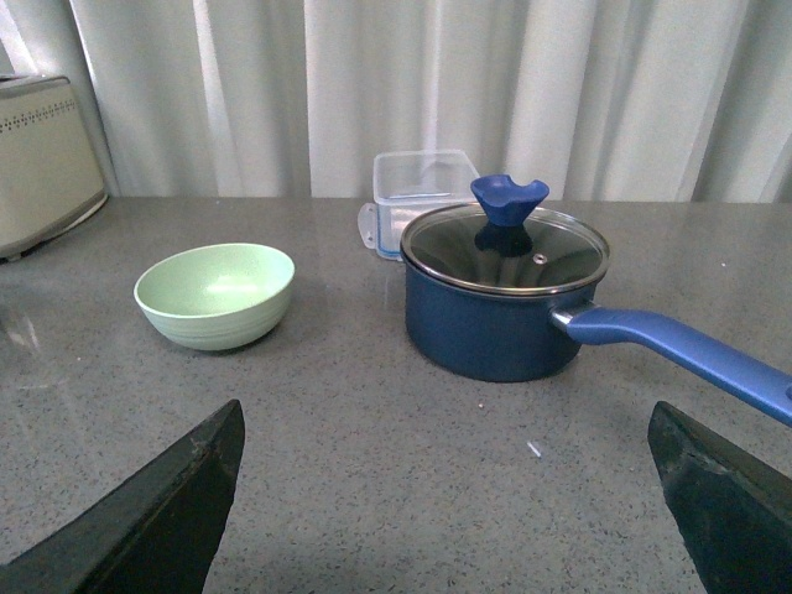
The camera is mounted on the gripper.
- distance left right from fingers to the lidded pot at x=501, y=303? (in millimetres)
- 66 mm to the right
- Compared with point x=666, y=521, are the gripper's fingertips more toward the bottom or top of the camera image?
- Top
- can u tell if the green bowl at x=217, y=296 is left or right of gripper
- Left
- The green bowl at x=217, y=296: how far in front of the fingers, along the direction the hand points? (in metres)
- 0.348 m
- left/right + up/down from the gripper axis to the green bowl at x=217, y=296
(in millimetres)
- 187 mm to the left / 168 mm down
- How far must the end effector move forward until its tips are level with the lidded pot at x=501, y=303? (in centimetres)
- 22.7 cm
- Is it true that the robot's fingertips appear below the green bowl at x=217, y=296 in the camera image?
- Yes
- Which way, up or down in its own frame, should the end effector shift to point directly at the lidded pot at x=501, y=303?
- Down
